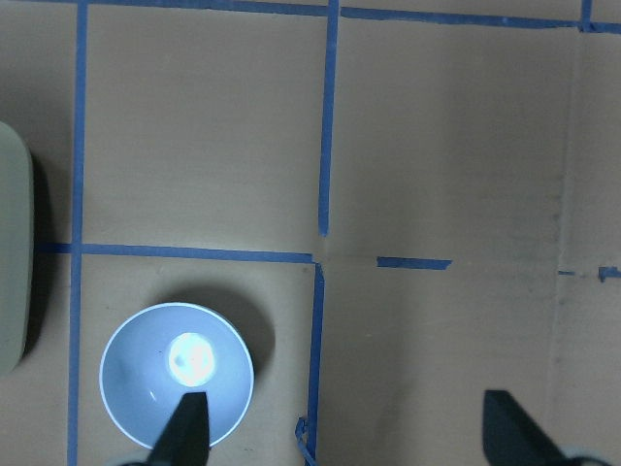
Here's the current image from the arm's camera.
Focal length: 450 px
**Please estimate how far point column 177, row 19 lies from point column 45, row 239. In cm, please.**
25.0 cm

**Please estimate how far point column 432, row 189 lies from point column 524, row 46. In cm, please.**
16.5 cm

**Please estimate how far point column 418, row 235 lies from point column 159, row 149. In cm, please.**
26.8 cm

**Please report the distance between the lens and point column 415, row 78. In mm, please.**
436 mm

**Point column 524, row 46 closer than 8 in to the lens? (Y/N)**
N

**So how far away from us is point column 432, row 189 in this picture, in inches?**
17.4 in

